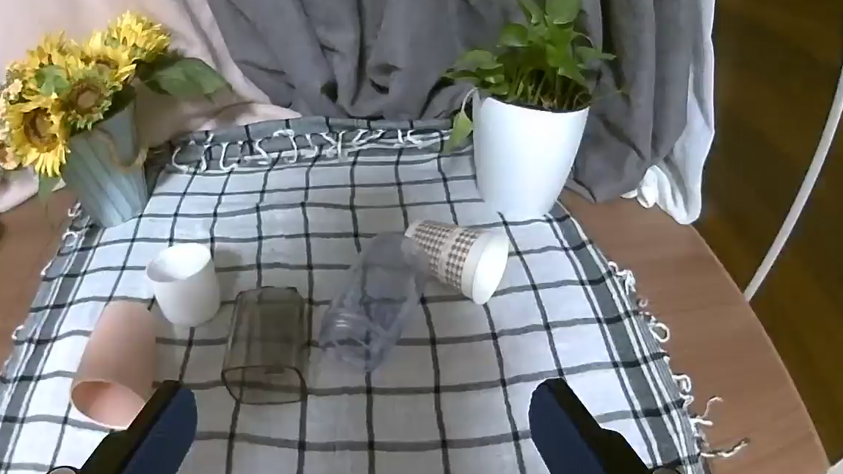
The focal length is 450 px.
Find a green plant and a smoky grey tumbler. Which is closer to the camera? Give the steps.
Green plant: pixel (529, 135), depth ≈ 44.7 cm
Smoky grey tumbler: pixel (268, 346), depth ≈ 40.0 cm
Depths: 40.0 < 44.7
Closer: smoky grey tumbler
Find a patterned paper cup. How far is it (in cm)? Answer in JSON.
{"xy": [462, 256], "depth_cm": 41.0}
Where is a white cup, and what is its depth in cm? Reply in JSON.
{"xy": [185, 284], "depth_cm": 39.2}
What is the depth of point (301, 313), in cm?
40.9
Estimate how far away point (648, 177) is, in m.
0.531
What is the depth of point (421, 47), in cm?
53.3
